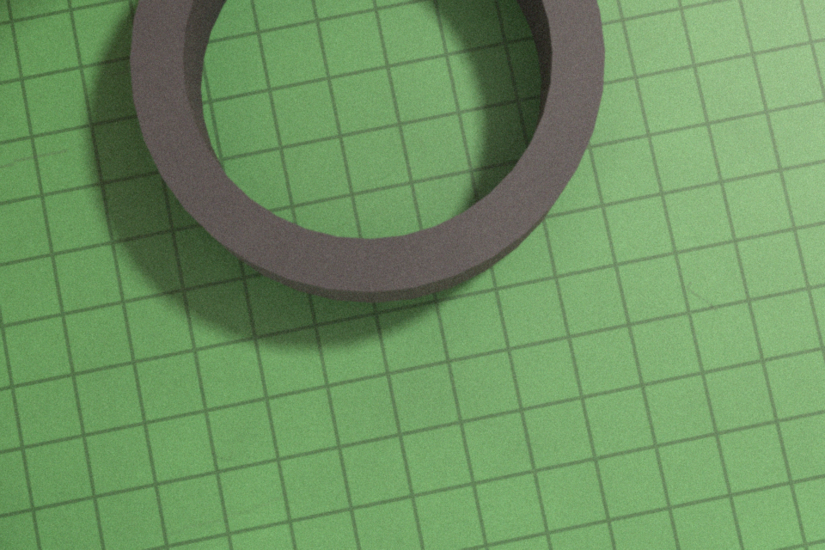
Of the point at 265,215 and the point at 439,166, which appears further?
the point at 439,166

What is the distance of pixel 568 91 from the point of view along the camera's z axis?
27.3cm

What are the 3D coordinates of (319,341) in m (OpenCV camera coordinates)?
(-0.020, 0.015, 0.292)

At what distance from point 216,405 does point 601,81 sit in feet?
0.352

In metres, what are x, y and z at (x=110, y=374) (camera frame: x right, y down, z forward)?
(-0.066, 0.022, 0.291)

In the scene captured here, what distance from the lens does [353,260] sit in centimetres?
27.0

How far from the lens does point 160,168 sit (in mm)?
272

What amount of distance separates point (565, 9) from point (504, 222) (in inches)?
1.82

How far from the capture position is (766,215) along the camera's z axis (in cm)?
29.5

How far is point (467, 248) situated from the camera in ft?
0.885

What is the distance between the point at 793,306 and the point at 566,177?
62 millimetres

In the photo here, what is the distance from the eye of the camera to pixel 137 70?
27.4 centimetres

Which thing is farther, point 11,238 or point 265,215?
point 11,238

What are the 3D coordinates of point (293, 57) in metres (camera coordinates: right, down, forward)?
(-0.027, -0.049, 0.299)

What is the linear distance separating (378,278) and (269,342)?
36mm

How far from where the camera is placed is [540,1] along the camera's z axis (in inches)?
10.92

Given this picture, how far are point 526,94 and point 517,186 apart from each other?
1.38 inches

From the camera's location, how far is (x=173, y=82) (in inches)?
10.77

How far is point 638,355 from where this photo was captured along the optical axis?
0.291 meters

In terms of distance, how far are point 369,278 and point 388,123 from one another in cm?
4.5
